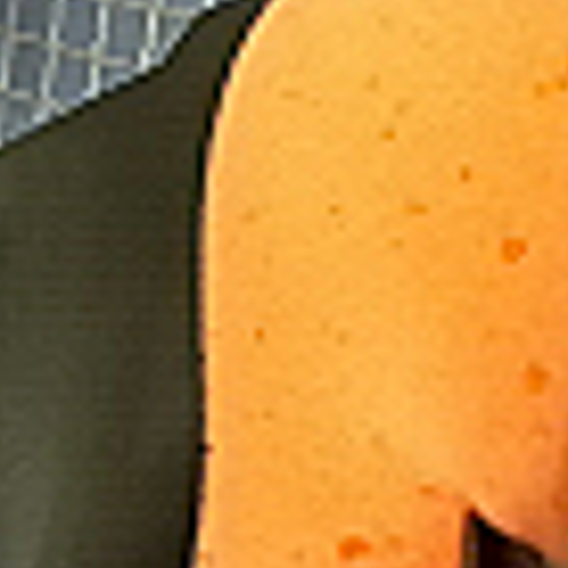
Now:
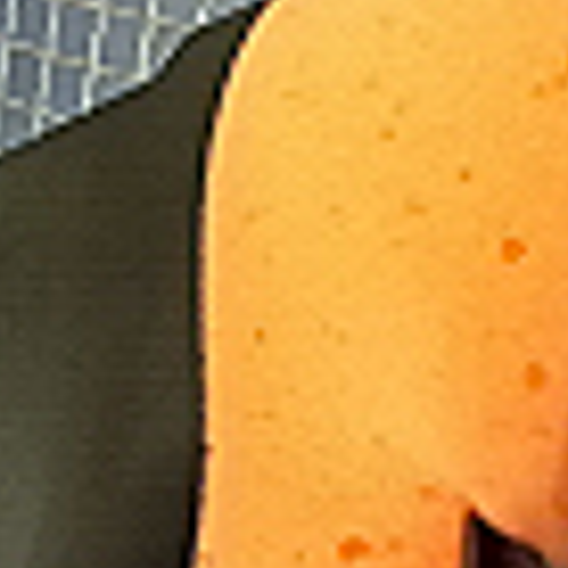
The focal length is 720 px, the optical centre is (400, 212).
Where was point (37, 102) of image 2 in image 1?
[43, 94]
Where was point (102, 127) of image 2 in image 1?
[103, 119]
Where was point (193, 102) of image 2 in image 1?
[196, 94]
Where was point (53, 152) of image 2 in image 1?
[55, 144]
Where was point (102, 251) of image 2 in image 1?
[111, 239]
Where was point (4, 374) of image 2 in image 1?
[13, 364]
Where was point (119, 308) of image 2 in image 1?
[128, 296]
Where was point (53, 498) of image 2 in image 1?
[65, 487]
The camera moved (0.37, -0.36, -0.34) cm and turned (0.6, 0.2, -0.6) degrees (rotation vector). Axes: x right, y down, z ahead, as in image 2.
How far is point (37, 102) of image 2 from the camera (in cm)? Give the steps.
Match in image 1: (43, 94)
Lens distortion: small
With the camera's turn undone = (43, 94) rotated by (-0.6, -0.2, 0.6) degrees = (42, 98)
Shift in x = 42 - 37 = 5 px, too small to triangulate
Depth by eye: about 64.6 cm
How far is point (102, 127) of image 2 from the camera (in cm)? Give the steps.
Match in image 1: (103, 119)
Lens distortion: small
With the camera's turn undone = (103, 119) rotated by (-0.6, -0.2, 0.6) degrees = (101, 123)
Shift in y = 123 - 127 = -4 px, too small to triangulate
Depth by eye: about 35.2 cm
